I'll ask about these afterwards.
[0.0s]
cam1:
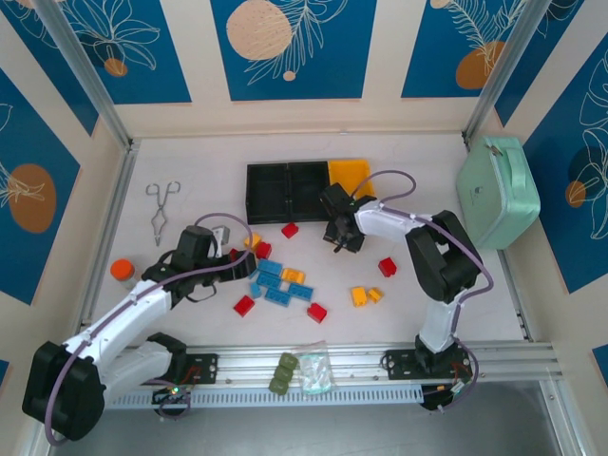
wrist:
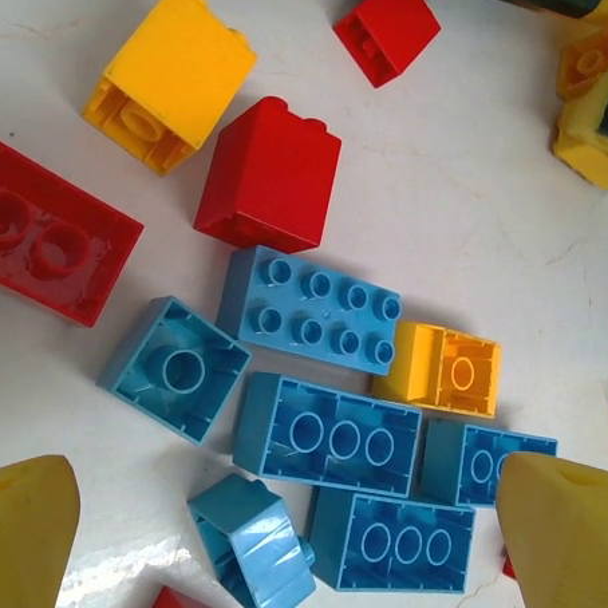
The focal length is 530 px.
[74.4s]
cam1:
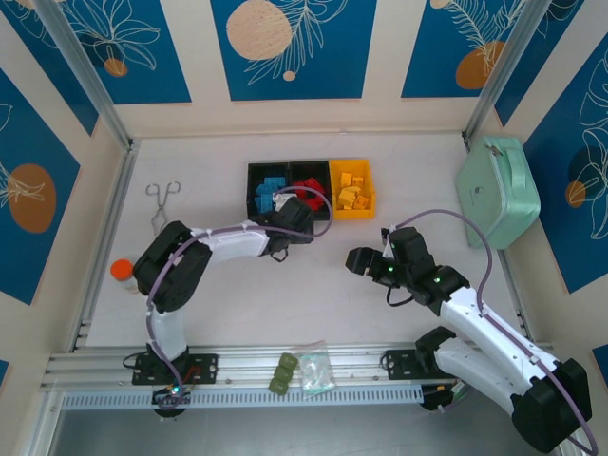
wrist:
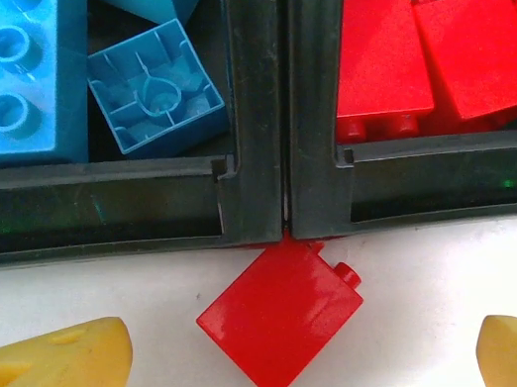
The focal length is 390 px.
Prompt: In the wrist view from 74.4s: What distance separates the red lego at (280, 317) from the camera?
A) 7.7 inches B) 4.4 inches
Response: B)

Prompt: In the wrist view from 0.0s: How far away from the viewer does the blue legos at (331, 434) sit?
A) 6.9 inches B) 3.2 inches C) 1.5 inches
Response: A)

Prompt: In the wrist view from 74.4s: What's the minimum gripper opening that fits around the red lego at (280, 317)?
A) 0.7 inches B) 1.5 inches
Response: B)

